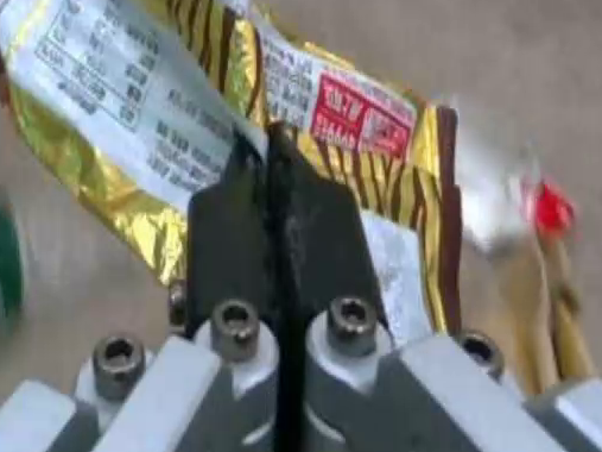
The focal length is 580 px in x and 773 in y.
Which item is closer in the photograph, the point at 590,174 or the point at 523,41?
the point at 590,174

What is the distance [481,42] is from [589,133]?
0.140 meters

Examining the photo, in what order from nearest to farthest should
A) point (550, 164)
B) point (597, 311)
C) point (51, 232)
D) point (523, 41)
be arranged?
1. point (51, 232)
2. point (597, 311)
3. point (550, 164)
4. point (523, 41)

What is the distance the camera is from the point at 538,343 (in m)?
0.400

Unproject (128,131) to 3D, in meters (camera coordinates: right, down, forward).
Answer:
(-0.046, -0.019, 0.149)

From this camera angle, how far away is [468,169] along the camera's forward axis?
53.3 cm

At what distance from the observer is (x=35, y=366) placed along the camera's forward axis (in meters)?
0.329

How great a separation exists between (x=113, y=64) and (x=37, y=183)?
0.295m

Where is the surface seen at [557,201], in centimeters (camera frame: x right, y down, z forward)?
(20.6, -1.7, 51.3)

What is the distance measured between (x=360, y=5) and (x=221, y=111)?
1.925 feet

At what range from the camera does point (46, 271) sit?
0.367m

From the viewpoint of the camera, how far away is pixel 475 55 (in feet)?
2.299

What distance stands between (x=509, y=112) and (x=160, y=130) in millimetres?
566

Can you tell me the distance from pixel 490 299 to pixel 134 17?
362 millimetres

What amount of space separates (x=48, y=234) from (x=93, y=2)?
0.876ft

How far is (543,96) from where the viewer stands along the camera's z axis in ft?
2.256

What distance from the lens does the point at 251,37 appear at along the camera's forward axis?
0.137 m

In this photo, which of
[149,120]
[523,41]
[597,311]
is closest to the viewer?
[149,120]

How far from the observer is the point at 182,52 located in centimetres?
14.4

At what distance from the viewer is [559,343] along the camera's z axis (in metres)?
0.407

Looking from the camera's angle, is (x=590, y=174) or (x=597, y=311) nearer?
(x=597, y=311)

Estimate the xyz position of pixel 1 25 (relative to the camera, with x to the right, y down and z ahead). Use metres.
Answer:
(-0.085, -0.043, 0.151)
